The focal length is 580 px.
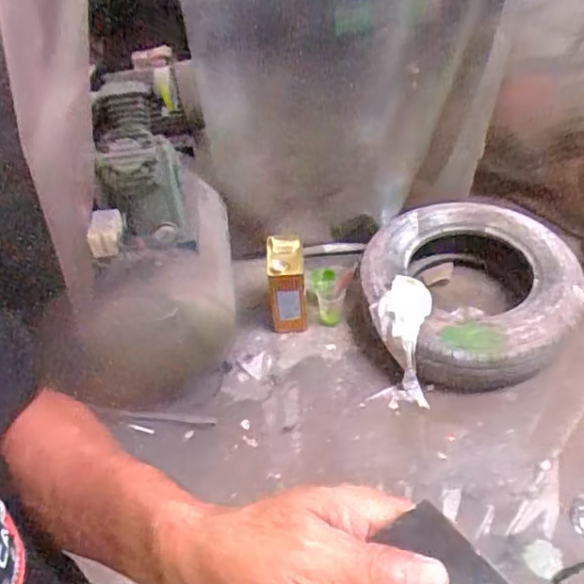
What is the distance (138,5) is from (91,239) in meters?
0.660

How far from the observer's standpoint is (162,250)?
1.264m

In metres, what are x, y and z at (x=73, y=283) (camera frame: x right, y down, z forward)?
(-0.485, -0.020, 1.294)

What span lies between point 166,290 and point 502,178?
4.606 feet

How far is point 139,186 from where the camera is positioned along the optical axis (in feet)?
3.968

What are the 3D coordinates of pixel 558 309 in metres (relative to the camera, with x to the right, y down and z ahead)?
(0.693, 0.045, 1.529)

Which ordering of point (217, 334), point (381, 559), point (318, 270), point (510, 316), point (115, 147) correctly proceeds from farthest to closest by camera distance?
point (318, 270) > point (510, 316) > point (217, 334) > point (115, 147) > point (381, 559)

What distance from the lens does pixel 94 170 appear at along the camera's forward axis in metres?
1.147

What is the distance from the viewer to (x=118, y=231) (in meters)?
1.158

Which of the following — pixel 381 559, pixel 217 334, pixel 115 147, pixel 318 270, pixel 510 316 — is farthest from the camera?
pixel 318 270

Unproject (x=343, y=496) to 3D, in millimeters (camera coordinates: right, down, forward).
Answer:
(25, 98, 281)

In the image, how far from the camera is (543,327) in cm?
151.5

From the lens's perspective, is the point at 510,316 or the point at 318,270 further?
the point at 318,270

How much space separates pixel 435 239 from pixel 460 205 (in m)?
0.126

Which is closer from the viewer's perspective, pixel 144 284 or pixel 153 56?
pixel 144 284

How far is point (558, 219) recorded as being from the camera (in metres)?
2.149

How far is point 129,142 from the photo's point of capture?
3.831 feet

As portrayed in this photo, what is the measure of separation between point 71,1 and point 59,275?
1.959 ft

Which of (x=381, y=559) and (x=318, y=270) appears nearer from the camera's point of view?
(x=381, y=559)

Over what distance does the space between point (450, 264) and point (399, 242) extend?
0.204 metres

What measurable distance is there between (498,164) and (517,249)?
0.446 metres

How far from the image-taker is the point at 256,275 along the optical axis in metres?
1.854

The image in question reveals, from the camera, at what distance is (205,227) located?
1.600 meters
